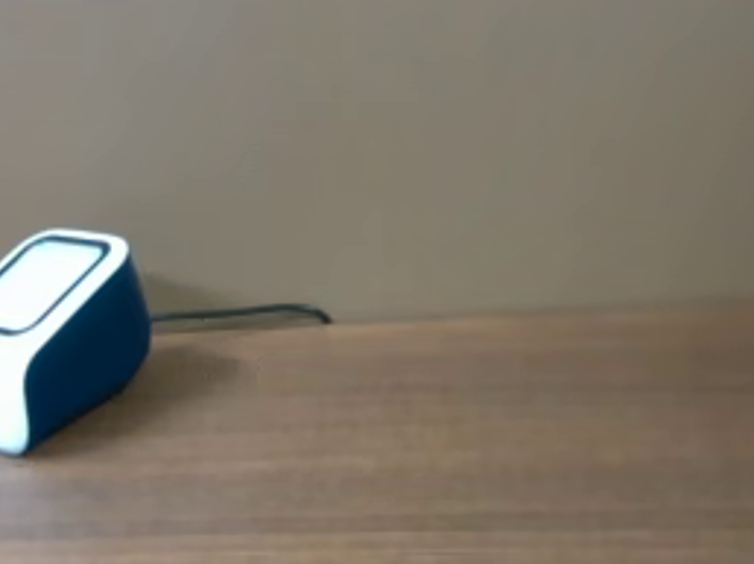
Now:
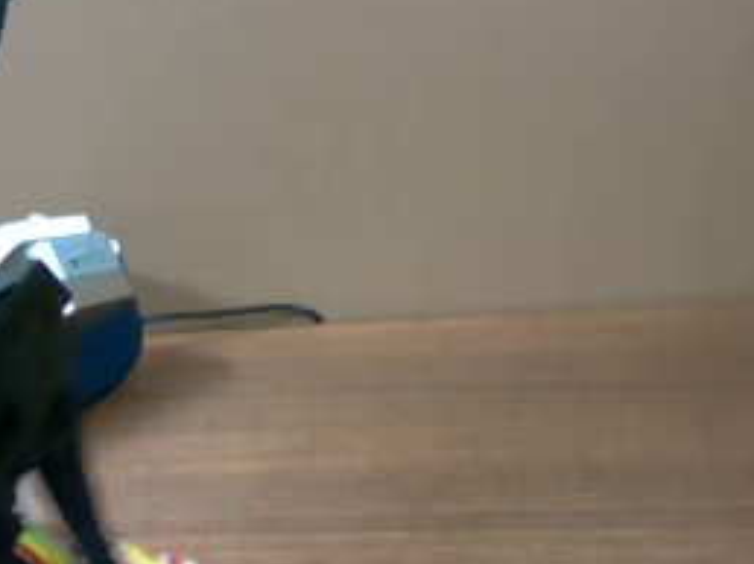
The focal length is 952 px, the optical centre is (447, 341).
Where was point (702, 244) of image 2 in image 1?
[710, 245]
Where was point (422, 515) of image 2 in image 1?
[429, 516]
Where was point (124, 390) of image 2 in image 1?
[131, 389]
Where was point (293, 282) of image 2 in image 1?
[300, 281]
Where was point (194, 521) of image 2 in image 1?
[202, 521]
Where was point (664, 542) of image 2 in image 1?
[672, 543]
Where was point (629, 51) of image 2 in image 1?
[638, 52]
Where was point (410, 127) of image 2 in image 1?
[418, 127]
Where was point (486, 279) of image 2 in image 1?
[493, 279]
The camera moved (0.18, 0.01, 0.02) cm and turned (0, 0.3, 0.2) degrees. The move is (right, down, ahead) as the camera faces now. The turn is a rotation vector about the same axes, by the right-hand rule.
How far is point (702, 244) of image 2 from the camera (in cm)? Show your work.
Match in image 1: (710, 245)
Lens distortion: small
Without the rotation = (710, 245) rotated by (0, -0.3, -0.2) degrees = (704, 244)
Parallax in x = 704 - 702 = 2 px, too small to triangulate
Estimated depth ≈ 60.6 cm
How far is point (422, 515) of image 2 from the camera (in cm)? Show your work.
Match in image 1: (429, 516)
Lens distortion: small
Without the rotation = (429, 516) rotated by (0, -0.3, -0.2) degrees = (425, 516)
Parallax in x = 425 - 422 = 3 px, too small to triangulate
Estimated depth ≈ 43.6 cm
